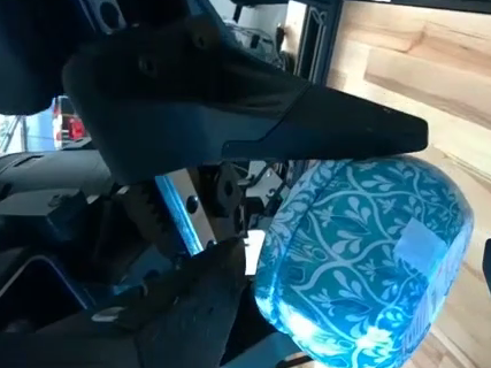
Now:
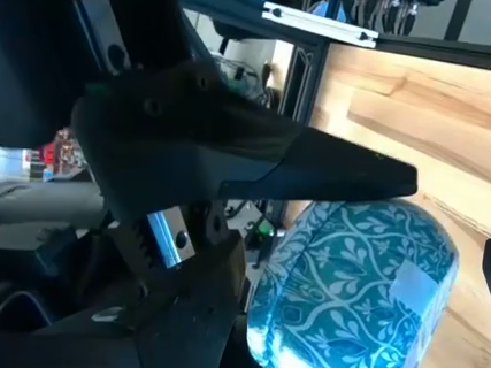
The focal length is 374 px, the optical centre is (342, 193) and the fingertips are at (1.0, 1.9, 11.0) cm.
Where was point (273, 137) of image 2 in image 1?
[275, 94]
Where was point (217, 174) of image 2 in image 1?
[218, 134]
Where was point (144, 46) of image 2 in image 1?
[139, 3]
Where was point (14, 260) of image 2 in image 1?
[28, 226]
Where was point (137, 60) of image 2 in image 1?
[132, 18]
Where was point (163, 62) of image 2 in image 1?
[160, 20]
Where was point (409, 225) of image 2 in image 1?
[418, 183]
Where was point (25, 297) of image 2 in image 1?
[43, 261]
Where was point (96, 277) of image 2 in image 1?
[109, 241]
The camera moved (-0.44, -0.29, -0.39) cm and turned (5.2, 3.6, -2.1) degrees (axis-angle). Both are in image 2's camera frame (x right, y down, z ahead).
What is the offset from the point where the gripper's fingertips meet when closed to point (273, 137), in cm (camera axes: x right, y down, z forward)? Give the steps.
Same point in image 1: (275, 94)
Lens distortion: small
With the camera's turn undone = (275, 94) rotated by (-5.2, -3.6, 2.1) degrees = (255, 126)
Disparity in x = 255 - 273 = -18 px
Pixels from centre = 255 - 342 = -87 px
Depth = (focal length * move right - pixels from centre * move ahead) / disparity = (374 * (-0.44) - (-87) * (-0.39)) / (-18) = (-164.56 - 33.93) / (-18) = -198.49 / (-18) = 11.0 cm
Right of the camera = (x - centre x) * depth / focal length = (273 - 342) * 11.0 / 374 = -2.0 cm
Down from the camera = (y - centre y) * depth / focal length = (137 - 193) * 11.0 / 374 = -1.6 cm
From the fingertips = (right, down, depth) - fingertips = (-2.0, -1.6, 11.0) - (1.0, 1.9, 11.0) = (-3.0, -3.5, 0.0) cm
If I closed now, would that point be between the fingertips? no
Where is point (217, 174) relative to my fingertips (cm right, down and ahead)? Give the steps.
Same point in image 1: (218, 134)
Lens distortion: small
With the camera's turn undone = (218, 134) rotated by (-5.2, -3.6, 2.1) degrees = (195, 162)
Disparity in x = 195 - 217 = -22 px
Pixels from centre = 195 - 342 = -147 px
Depth = (focal length * move right - pixels from centre * move ahead) / disparity = (374 * (-0.44) - (-147) * (-0.39)) / (-22) = (-164.56 - 57.33) / (-22) = -221.89 / (-22) = 10.1 cm
Right of the camera = (x - centre x) * depth / focal length = (217 - 342) * 10.1 / 374 = -3.4 cm
Down from the camera = (y - centre y) * depth / focal length = (174 - 193) * 10.1 / 374 = -0.5 cm
From the fingertips = (right, down, depth) - fingertips = (-3.4, -0.5, 10.1) - (1.0, 1.9, 11.0) = (-4.4, -2.4, -0.9) cm
If I closed now, would that point be between the fingertips? no
